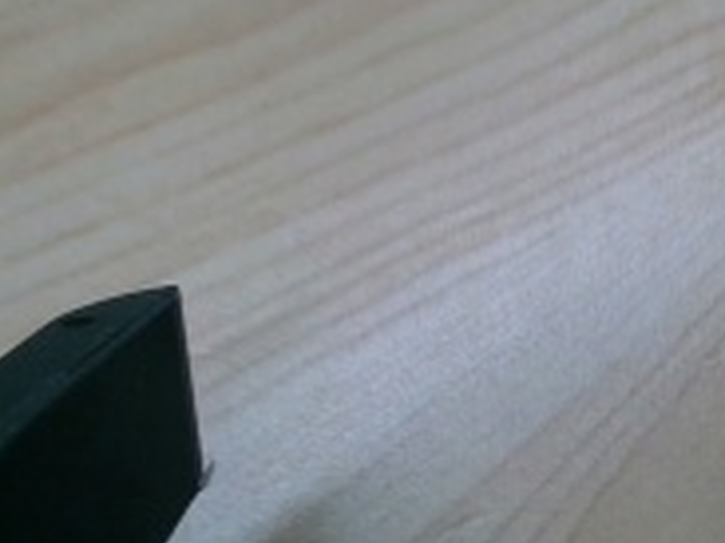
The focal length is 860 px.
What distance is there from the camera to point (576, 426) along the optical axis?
0.113m

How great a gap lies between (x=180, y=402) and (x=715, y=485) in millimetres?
67

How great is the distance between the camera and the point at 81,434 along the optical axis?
0.247 feet

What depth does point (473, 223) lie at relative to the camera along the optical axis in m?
0.133

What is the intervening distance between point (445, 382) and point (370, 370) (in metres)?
0.011

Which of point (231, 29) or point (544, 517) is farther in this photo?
point (231, 29)

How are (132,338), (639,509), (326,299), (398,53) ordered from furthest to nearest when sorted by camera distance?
(398,53) > (326,299) > (639,509) > (132,338)

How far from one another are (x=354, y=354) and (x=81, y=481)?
0.054m

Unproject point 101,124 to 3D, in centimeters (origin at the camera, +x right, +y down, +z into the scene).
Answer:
(-4.3, -2.4, 15.2)

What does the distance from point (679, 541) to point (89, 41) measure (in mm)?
130

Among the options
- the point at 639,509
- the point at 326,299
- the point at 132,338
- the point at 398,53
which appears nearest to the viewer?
the point at 132,338

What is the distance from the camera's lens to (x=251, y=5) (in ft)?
0.537

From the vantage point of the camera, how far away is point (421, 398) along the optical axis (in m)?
0.119

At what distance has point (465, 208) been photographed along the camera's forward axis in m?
0.134

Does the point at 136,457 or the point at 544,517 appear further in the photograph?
the point at 544,517

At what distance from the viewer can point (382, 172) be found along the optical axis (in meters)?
0.140

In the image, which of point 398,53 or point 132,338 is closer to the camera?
point 132,338

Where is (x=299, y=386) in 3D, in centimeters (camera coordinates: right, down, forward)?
(-0.8, 1.6, 12.2)

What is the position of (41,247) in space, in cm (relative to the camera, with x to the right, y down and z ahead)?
(-4.8, -0.4, 14.0)

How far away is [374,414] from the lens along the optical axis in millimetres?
119

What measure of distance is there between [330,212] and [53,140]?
0.049 m

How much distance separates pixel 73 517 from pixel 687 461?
75 millimetres

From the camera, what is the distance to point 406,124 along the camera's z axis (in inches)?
5.69
